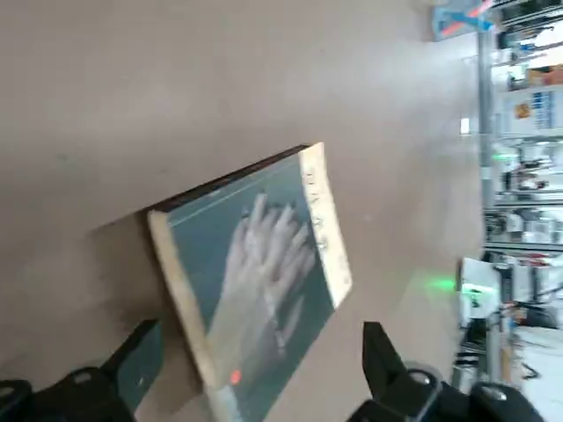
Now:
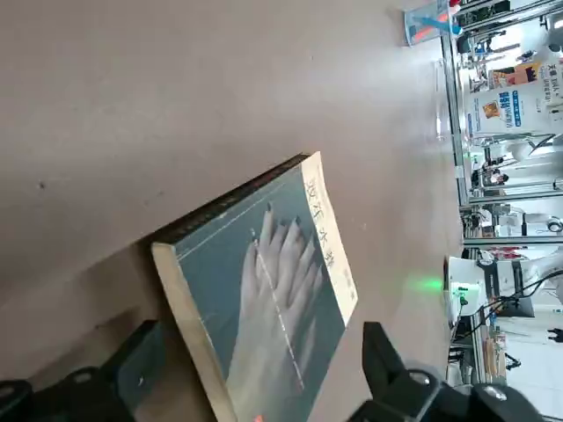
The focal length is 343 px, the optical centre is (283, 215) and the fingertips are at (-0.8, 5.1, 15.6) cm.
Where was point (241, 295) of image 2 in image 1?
[227, 263]
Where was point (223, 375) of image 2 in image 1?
[204, 331]
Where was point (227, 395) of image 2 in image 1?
[207, 349]
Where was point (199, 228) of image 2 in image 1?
[192, 201]
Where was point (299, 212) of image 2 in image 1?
[295, 197]
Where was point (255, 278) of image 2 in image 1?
[243, 250]
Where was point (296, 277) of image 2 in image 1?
[286, 255]
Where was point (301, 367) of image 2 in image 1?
[284, 337]
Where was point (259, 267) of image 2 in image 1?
[247, 242]
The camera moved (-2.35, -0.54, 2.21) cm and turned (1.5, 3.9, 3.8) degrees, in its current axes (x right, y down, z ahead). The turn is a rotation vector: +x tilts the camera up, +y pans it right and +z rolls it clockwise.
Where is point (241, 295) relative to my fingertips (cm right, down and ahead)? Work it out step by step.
Match in image 1: (227, 263)
Lens distortion: small
With the camera's turn undone = (227, 263) rotated by (-1.5, -3.9, -3.8) degrees = (206, 277)
Parallax in x = 206 - 241 = -35 px
Pixels from centre = 206 - 283 = -77 px
Depth = (focal length * move right - pixels from centre * move ahead) / parallax = (343 * (-2.35) - (-77) * 2.21) / (-35) = (-806.05 - (-170.17)) / (-35) = -635.88 / (-35) = 18.2 cm
Right of the camera = (x - centre x) * depth / focal length = (241 - 283) * 18.2 / 343 = -2.2 cm
Down from the camera = (y - centre y) * depth / focal length = (295 - 215) * 18.2 / 343 = 4.2 cm
From the fingertips = (right, down, depth) - fingertips = (-2.2, 4.2, 18.2) - (-0.8, 5.1, 15.6) = (-1.4, -0.9, 2.6) cm
Is that point where the fingertips would close? no
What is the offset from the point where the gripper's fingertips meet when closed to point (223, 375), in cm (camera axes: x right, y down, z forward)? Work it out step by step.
Match in image 1: (204, 331)
Lens distortion: small
With the camera's turn undone = (204, 331) rotated by (-1.5, -3.9, -3.8) degrees = (187, 349)
Parallax in x = 187 - 223 = -36 px
Pixels from centre = 187 - 283 = -96 px
Depth = (focal length * move right - pixels from centre * move ahead) / parallax = (343 * (-2.35) - (-96) * 2.21) / (-36) = (-806.05 - (-212.16)) / (-36) = -593.89 / (-36) = 16.5 cm
Right of the camera = (x - centre x) * depth / focal length = (223 - 283) * 16.5 / 343 = -2.9 cm
Down from the camera = (y - centre y) * depth / focal length = (375 - 215) * 16.5 / 343 = 7.7 cm
From the fingertips = (right, down, depth) - fingertips = (-2.9, 7.7, 16.5) - (-0.8, 5.1, 15.6) = (-2.1, 2.6, 0.9) cm
Is that point where the fingertips would close? no
